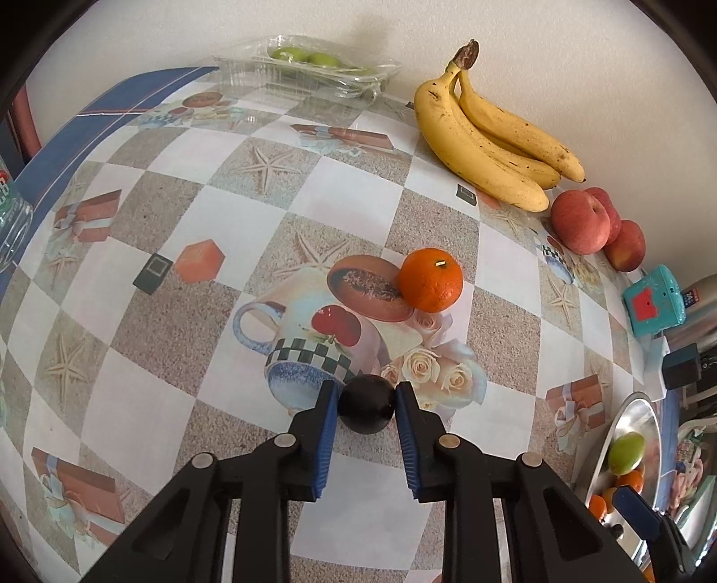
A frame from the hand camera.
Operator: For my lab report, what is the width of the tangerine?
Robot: 3.5cm.
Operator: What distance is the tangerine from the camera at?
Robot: 13.5cm.
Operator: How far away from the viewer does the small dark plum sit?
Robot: 10.9cm.
